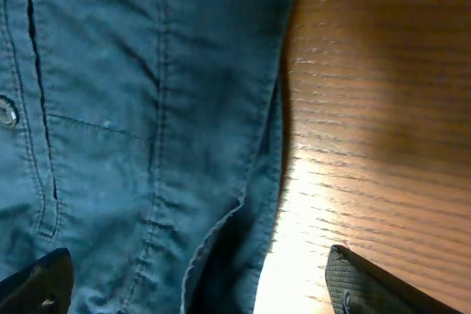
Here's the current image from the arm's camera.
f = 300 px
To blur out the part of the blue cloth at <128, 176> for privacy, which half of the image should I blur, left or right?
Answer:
Left
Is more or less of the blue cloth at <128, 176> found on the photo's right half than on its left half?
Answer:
Less
